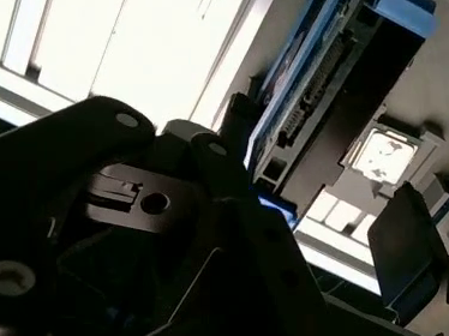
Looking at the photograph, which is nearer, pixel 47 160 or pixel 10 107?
pixel 47 160

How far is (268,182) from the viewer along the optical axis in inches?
6.21

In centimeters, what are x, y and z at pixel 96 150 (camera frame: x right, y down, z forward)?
(-2.4, -0.3, 9.4)

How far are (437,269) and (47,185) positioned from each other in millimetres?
93

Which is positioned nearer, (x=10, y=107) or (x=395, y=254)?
(x=395, y=254)

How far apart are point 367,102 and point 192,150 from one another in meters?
0.060

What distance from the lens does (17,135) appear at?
0.296 feet

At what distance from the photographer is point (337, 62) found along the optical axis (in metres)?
0.138

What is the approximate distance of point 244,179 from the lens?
0.111m

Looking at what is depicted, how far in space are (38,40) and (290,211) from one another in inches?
8.83

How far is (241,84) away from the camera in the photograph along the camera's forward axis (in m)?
0.303

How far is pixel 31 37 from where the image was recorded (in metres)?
0.311

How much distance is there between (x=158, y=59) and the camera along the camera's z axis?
307 mm

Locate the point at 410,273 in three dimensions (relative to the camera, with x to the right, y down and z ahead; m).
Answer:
(0.050, 0.029, 0.123)

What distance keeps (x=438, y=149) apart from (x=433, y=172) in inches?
0.89

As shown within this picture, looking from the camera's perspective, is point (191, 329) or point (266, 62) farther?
point (266, 62)

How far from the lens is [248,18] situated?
287 millimetres
